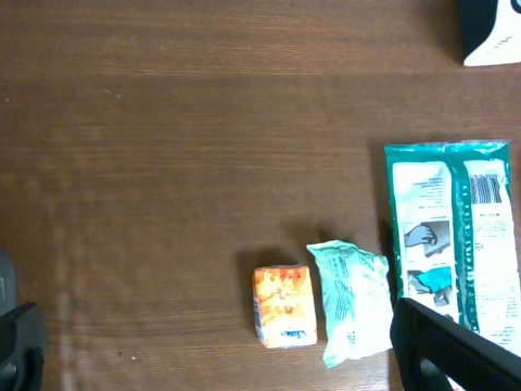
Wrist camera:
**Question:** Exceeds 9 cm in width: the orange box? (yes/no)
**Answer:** No

